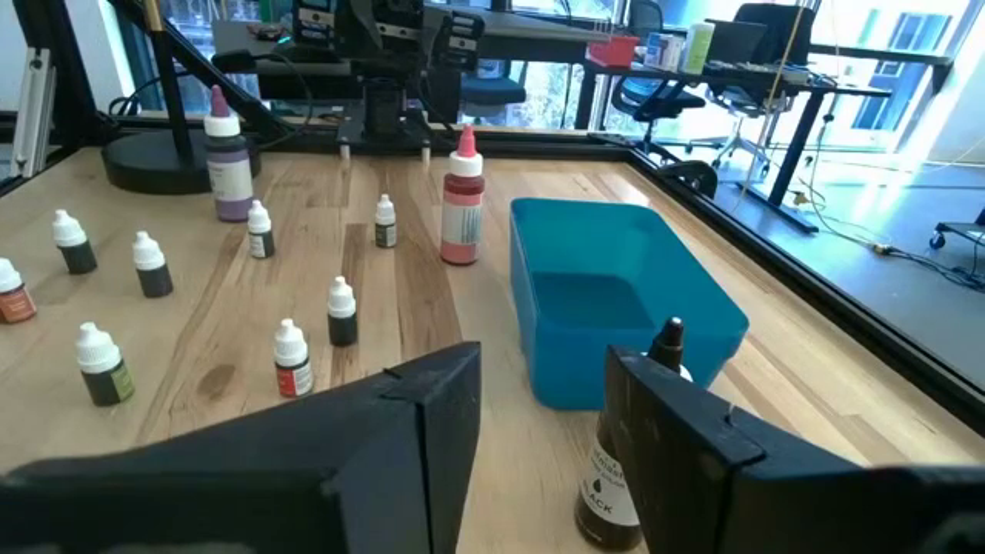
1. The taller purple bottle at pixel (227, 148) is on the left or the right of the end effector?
left
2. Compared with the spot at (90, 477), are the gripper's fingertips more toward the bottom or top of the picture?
top
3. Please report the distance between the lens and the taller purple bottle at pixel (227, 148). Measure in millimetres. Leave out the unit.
442
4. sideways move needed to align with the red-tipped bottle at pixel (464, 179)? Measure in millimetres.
42 left
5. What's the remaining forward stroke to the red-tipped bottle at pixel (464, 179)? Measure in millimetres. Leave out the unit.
314
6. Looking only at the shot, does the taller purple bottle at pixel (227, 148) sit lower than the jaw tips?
no
